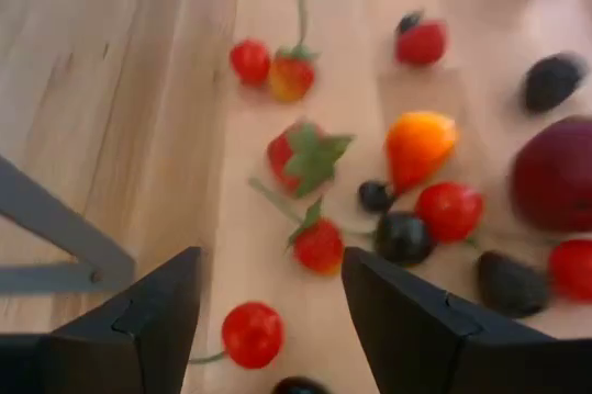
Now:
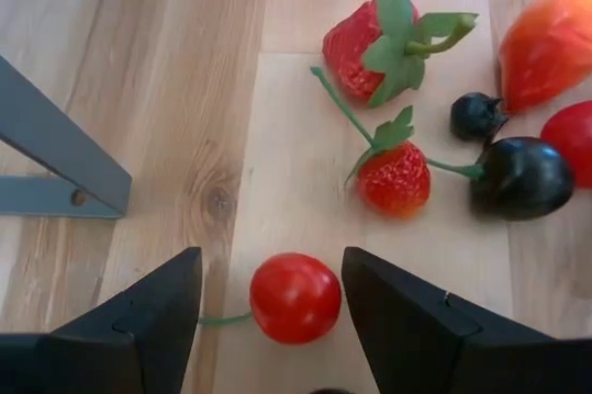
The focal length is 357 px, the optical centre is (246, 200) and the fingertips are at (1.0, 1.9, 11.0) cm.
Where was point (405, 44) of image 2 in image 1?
[313, 157]
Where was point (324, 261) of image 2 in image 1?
[276, 308]
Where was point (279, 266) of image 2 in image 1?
[242, 312]
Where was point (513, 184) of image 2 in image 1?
[394, 245]
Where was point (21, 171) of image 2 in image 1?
[50, 260]
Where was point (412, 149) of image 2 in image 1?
[327, 225]
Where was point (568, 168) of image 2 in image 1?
[430, 231]
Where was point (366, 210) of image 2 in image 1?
[302, 268]
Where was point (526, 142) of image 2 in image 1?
[401, 215]
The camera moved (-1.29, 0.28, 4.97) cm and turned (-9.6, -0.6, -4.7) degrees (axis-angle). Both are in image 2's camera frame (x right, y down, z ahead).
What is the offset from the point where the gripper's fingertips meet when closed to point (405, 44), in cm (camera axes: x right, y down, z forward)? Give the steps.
Same point in image 1: (313, 157)
Lens distortion: small
With the camera's turn undone = (313, 157) rotated by (9.6, 0.6, 4.7) degrees = (325, 100)
Parallax in x = 325 - 405 = -80 px
Pixels from centre = 325 - 246 = 79 px
Depth = (focal length · move right - pixels from centre · move ahead) / parallax = (357 · (-1.29) - 79 · 4.97) / (-80) = (-460.53 - 392.63) / (-80) = -853.16 / (-80) = 10.7 cm
Right of the camera = (x - centre x) · depth / focal length = (405 - 246) · 10.7 / 357 = 4.8 cm
Down from the camera = (y - centre y) · depth / focal length = (44 - 200) · 10.7 / 357 = -4.7 cm
Offset = (right, down, depth) - fingertips = (4.8, -4.7, 10.7) - (1.0, 1.9, 11.0) = (3.8, -6.6, -0.3) cm
If I closed now, would that point be between the fingertips? no
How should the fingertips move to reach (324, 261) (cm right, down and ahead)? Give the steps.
Same point in image 1: (276, 308)
Lens distortion: small
With the camera's turn undone = (276, 308) rotated by (9.6, 0.6, 4.7) degrees = (272, 248)
Parallax in x = 272 - 324 = -52 px
Pixels from centre = 272 - 246 = 26 px
Depth = (focal length · move right - pixels from centre · move ahead) / parallax = (357 · (-1.29) - 26 · 4.97) / (-52) = (-460.53 - 129.22) / (-52) = -589.75 / (-52) = 11.3 cm
Right of the camera = (x - centre x) · depth / focal length = (324 - 246) · 11.3 / 357 = 2.5 cm
Down from the camera = (y - centre y) · depth / focal length = (261 - 200) · 11.3 / 357 = 1.9 cm
Offset = (right, down, depth) - fingertips = (2.5, 1.9, 11.3) - (1.0, 1.9, 11.0) = (1.5, 0.0, 0.3) cm
If I closed now, would that point be between the fingertips? yes
